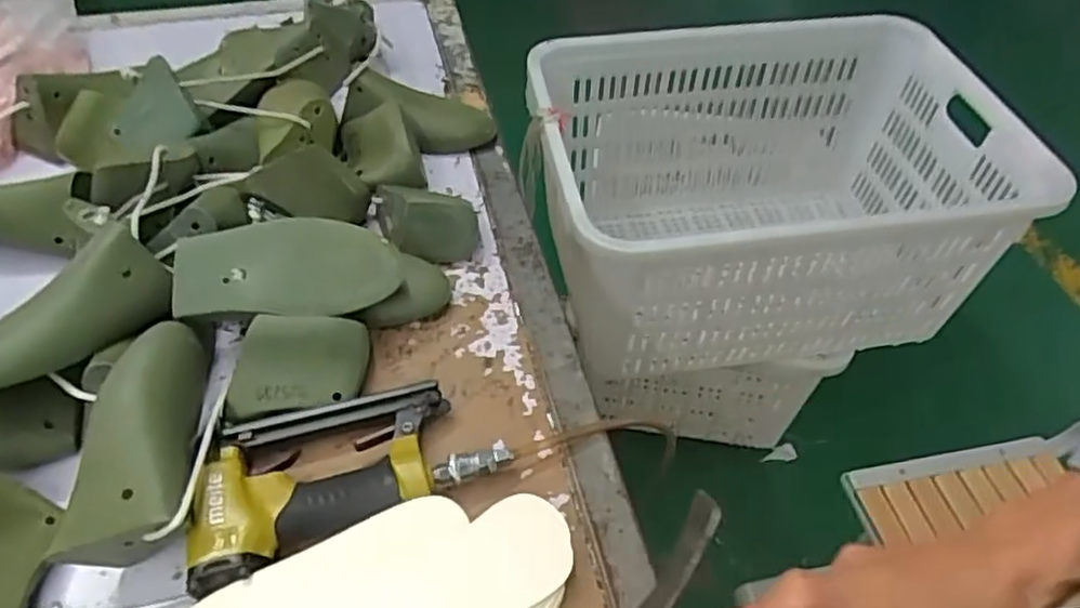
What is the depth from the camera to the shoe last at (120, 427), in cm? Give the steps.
Edges: (175, 320), (101, 565)
Physical size parallel to the image plane ≈ 18.2 cm
Apparent size = √((175 - 101)² + (565 - 320)²) = 256 px
Focal length ≈ 740 px
Depth = focal length · physical size / apparent size = 740 · 18.2 / 256 = 52.6 cm
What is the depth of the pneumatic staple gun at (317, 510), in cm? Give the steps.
Edges: (187, 593), (513, 453)
Physical size parallel to the image plane ≈ 27.1 cm
Apparent size = √((513 - 187)² + (593 - 453)²) = 355 px
Depth = focal length · physical size / apparent size = 740 · 27.1 / 355 = 56.5 cm
